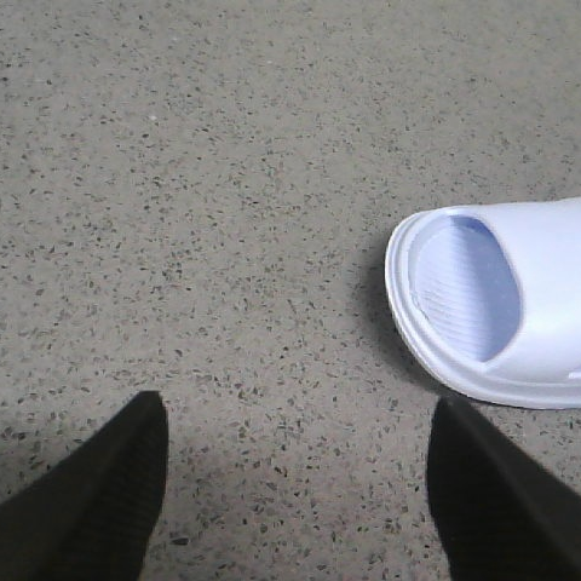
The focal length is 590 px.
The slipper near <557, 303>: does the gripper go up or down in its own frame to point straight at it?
Down.
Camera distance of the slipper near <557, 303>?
23.3cm.
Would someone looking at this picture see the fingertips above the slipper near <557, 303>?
No.
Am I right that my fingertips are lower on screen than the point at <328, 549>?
No.
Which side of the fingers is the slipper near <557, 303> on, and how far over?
Right 10.0cm.
